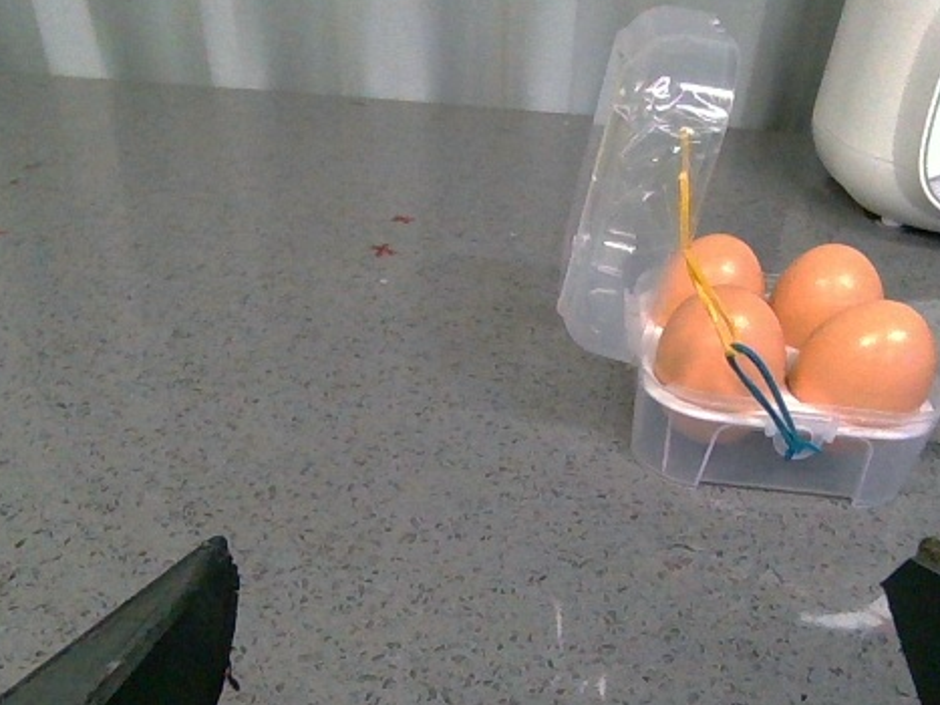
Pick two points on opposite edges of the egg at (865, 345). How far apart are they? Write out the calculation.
Physical size ~ 3.5 cm
Opposite edges: (860, 409), (869, 303)
Size in pixels = sqrt((869 - 860)**2 + (409 - 303)**2) = 106 px
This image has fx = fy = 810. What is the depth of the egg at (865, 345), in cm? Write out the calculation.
Distance = focal length * physical size / size in pixels = 810 * 3.5 / 106 = 26.7 cm
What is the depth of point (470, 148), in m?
0.613
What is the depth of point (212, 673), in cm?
9.3
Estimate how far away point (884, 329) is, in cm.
25.0
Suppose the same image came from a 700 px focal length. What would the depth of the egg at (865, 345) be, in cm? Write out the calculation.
Distance = focal length * physical size / size in pixels = 700 * 3.5 / 106 = 23.1 cm
